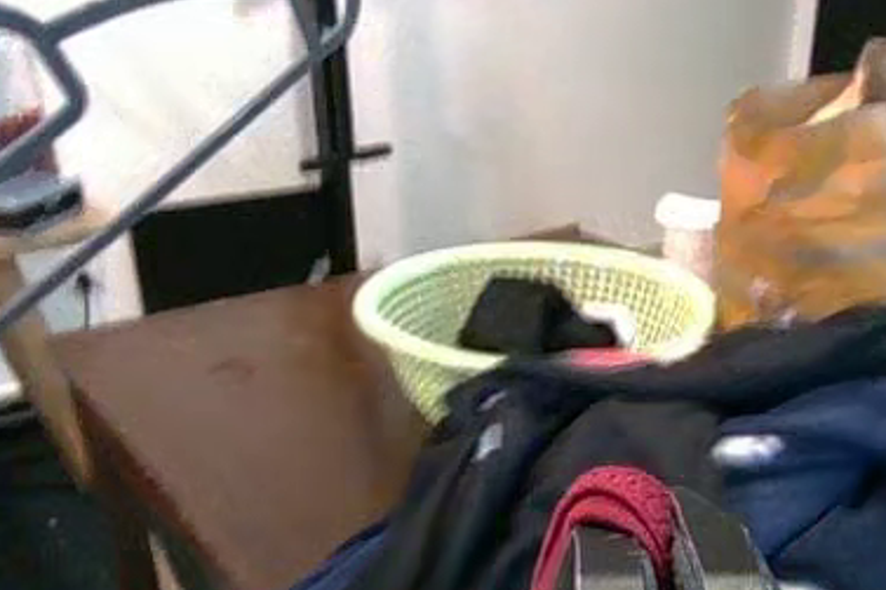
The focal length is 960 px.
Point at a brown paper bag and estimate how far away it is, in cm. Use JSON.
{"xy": [861, 177], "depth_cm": 67.3}
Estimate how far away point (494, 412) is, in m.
0.417
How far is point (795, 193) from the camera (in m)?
0.680
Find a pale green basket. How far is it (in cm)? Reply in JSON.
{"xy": [412, 306], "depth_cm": 81.8}
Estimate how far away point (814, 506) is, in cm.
34.5
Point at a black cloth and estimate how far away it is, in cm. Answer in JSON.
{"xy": [520, 316], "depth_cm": 77.5}
